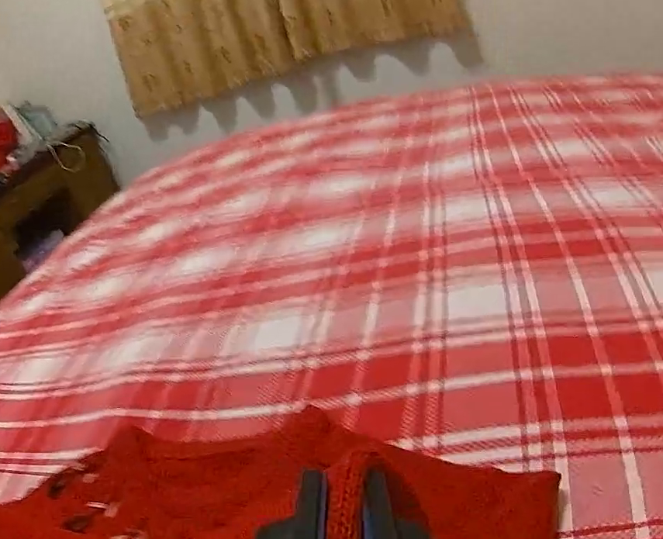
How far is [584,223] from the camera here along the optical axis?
40.2 centimetres

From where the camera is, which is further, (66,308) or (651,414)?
(66,308)

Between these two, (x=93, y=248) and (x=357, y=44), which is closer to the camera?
(x=93, y=248)

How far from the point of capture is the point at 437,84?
1849 millimetres

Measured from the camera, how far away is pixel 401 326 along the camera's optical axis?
35.1cm

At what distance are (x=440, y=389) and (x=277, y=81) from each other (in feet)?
6.419

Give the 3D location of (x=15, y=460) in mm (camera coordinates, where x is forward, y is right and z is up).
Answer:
(355, -306, -166)

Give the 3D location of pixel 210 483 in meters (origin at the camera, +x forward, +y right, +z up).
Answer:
(0.269, -0.077, -0.131)

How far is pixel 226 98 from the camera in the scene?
2.071 meters

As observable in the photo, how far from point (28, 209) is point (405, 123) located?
5.627 feet

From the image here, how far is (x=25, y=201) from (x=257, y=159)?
1.451m

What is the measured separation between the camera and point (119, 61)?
2038 mm

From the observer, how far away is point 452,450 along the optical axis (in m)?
0.243

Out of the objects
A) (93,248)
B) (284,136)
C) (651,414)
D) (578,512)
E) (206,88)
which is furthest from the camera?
(206,88)

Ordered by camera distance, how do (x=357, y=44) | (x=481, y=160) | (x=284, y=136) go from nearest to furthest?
(x=481, y=160), (x=284, y=136), (x=357, y=44)

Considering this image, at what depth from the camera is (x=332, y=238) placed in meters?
0.519

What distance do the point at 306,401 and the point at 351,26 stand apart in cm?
180.0

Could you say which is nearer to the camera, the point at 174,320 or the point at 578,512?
the point at 578,512

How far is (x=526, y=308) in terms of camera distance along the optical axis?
32.6 cm

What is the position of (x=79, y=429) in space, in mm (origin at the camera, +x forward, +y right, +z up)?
(360, -224, -131)

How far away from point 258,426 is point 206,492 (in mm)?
60

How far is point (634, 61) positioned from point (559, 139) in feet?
4.872

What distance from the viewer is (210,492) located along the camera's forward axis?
10.31 inches
